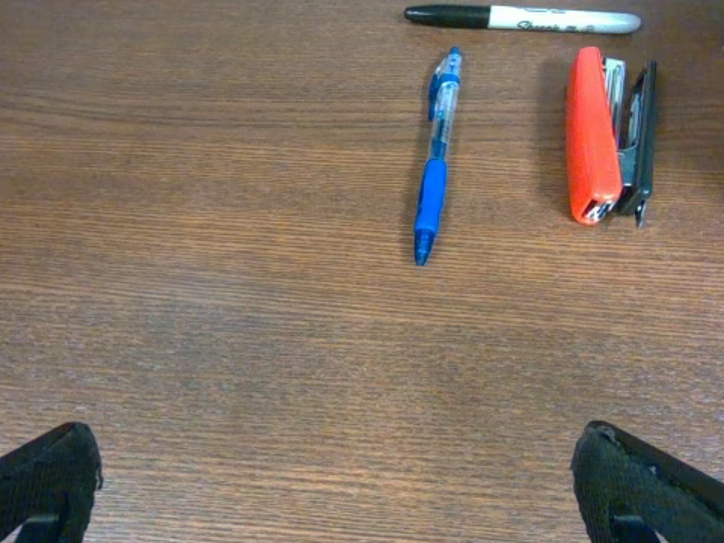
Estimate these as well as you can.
[request] What's the distance from my viewpoint to the spot at (567, 42), in centimeters?
[reply] About 29.5 cm.
[request] What's the distance from my viewpoint to the blue pen located at (433, 156), in centimeters?
[reply] About 24.8 cm.
[request] What's the distance from my viewpoint to the orange stapler located at (602, 136), in centimeters?
[reply] About 23.4 cm.
[request] What's the distance from my viewpoint to the spot at (385, 202), in centimeters?
[reply] About 24.5 cm.
[request] What's the distance from my viewpoint to the spot at (73, 518), in centimeters?
[reply] About 8.4 cm.
[request] What's the distance from my viewpoint to the spot at (693, 284), in centimeters?
[reply] About 22.2 cm.
